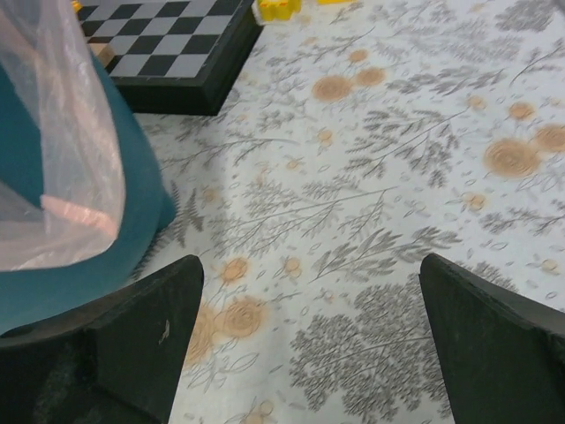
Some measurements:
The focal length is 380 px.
<question>is the gripper right of the chessboard @ (x=180, y=41)
Yes or no?</question>
<answer>Yes.</answer>
